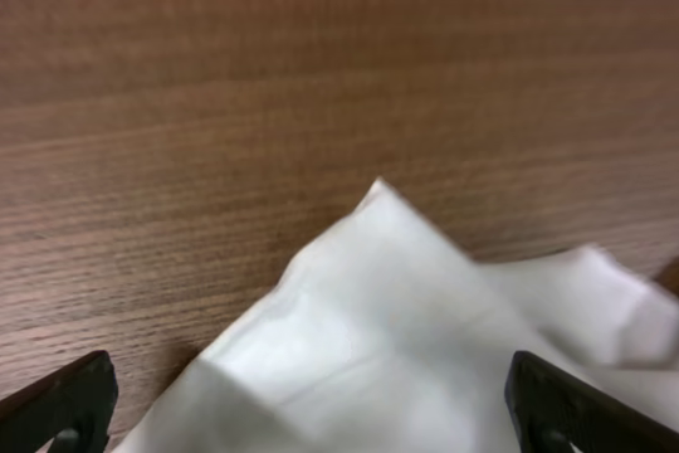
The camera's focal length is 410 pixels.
**How much farther forward along the approach axis is the white cloth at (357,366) than the fingertips, in inches? Number only.**
1.0

**Where is the white cloth left-right relative to the gripper fingers, and how far, in inches? Number only. Use signs: + is right.**
0.6

